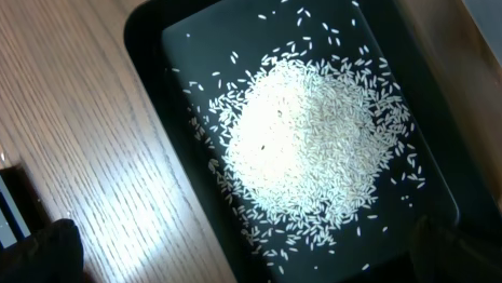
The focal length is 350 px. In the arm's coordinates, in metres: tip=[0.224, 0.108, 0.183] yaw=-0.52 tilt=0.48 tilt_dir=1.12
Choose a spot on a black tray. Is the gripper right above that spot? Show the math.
Black tray: at (195, 24)
Spot straight below the gripper: (250, 159)
Error right in the picture ≈ -0.046 m
Error up in the picture ≈ 0.110 m
Picture right, in the arm's axes = (cos(yaw), sin(yaw)) = (cos(-0.52), sin(-0.52)) = (0.868, -0.497)
Picture up, in the arm's axes = (-sin(yaw), cos(yaw)) = (0.497, 0.868)
Move = error right × picture right + error up × picture up = -0.046 × (0.868, -0.497) + 0.110 × (0.497, 0.868) = (0.015, 0.118) m
New position = tip + move = (0.224, 0.108) + (0.015, 0.118) = (0.239, 0.226) m
Distance to move = √(0.015² + 0.118²) = 0.119 m
Lined up (within 0.02 m)? 0.119 ≥ 0.02, so no
